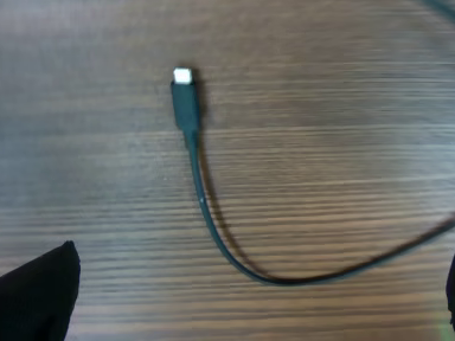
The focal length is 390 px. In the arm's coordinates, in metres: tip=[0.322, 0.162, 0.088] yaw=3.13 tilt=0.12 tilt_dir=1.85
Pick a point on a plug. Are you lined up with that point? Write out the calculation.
Plug: pixel (185, 94)
Where the gripper would land: (258, 93)
Gap right in the image: about -0.032 m
Gap up in the image: about 0.003 m
Image right, in the arm's axes = (cos(yaw), sin(yaw)) = (cos(3.13), sin(3.13)) = (-1.000, 0.012)
Image up, in the arm's axes = (-sin(yaw), cos(yaw)) = (-0.012, -1.000)
Move = gap right * image right + gap up * image up = -0.032 * (-1.000, 0.012) + 0.003 * (-0.012, -1.000) = (0.032, -0.003) m
Target = tip + move = (0.322, 0.162) + (0.032, -0.003) = (0.354, 0.159) m
Distance to move = sqrt(0.032^2 + (-0.003)^2) = 0.032 m
Lined up (within 0.02 m)? 0.032 >= 0.02, so no
